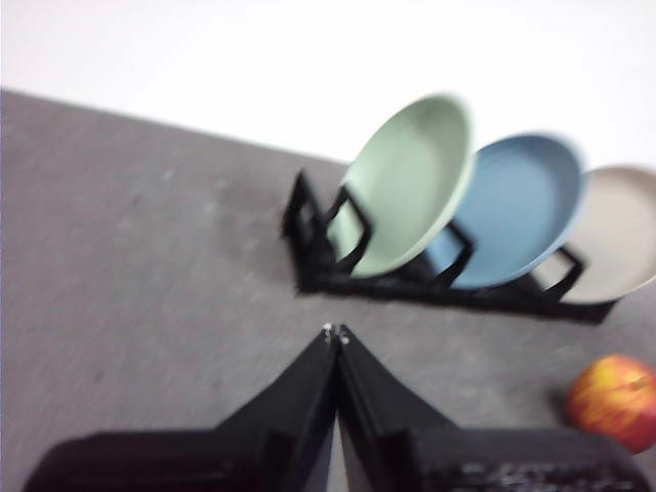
### I want to point straight at the apple. In my camera view, up or down?
down

### How far from the camera would you say the apple is?
approximately 36.0 centimetres

### How far must the fingertips go to be at the rack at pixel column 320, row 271?
approximately 32.0 centimetres

### What lateral offset do the fingertips have to make up to be aligned with the apple?
right 21.2 centimetres

